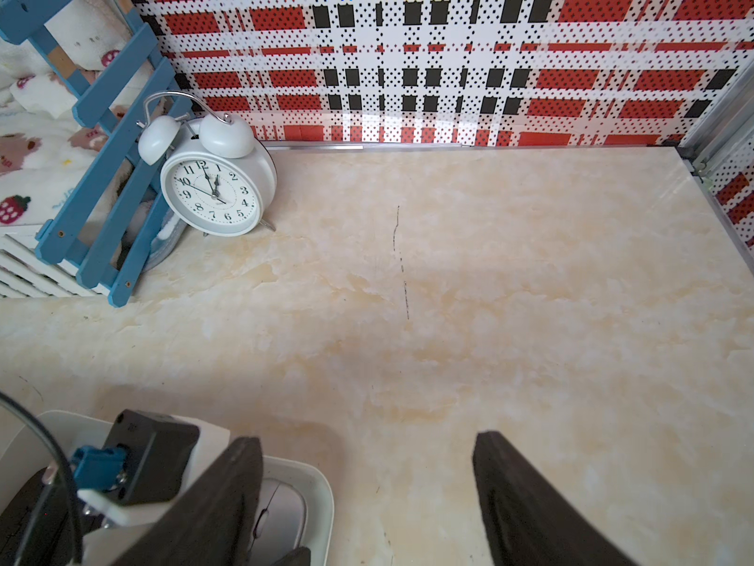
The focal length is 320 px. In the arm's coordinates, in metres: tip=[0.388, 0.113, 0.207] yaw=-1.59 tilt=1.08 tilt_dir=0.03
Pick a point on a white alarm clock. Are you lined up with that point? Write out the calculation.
White alarm clock: pixel (217, 175)
Going straight down, the gripper lands at: (382, 497)
Gap right in the image ≈ -0.162 m
Gap up in the image ≈ 0.257 m
Image right, in the arm's axes = (cos(yaw), sin(yaw)) = (cos(-1.59), sin(-1.59)) = (-0.019, -1.000)
Image up, in the arm's axes = (-sin(yaw), cos(yaw)) = (1.000, -0.019)
Move = gap right × image right + gap up × image up = -0.162 × (-0.019, -1.000) + 0.257 × (1.000, -0.019) = (0.260, 0.157) m
New position = tip + move = (0.388, 0.113) + (0.260, 0.157) = (0.648, 0.270) m
Distance to move = √(0.260² + 0.157²) = 0.304 m
Lined up (within 0.02 m)? 0.304 ≥ 0.02, so no
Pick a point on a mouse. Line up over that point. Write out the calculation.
Mouse: pixel (280, 517)
Going straight down, the gripper lands at: (382, 497)
Gap right in the image ≈ -0.071 m
Gap up in the image ≈ -0.012 m
Image right, in the arm's axes = (cos(yaw), sin(yaw)) = (cos(-1.59), sin(-1.59)) = (-0.019, -1.000)
Image up, in the arm's axes = (-sin(yaw), cos(yaw)) = (1.000, -0.019)
Move = gap right × image right + gap up × image up = -0.071 × (-0.019, -1.000) + (-0.012) × (1.000, -0.019) = (-0.011, 0.071) m
New position = tip + move = (0.388, 0.113) + (-0.011, 0.071) = (0.377, 0.184) m
Distance to move = √((-0.011)² + 0.071²) = 0.072 m
Lined up before moving (within 0.02 m)? 0.072 ≥ 0.02, so no
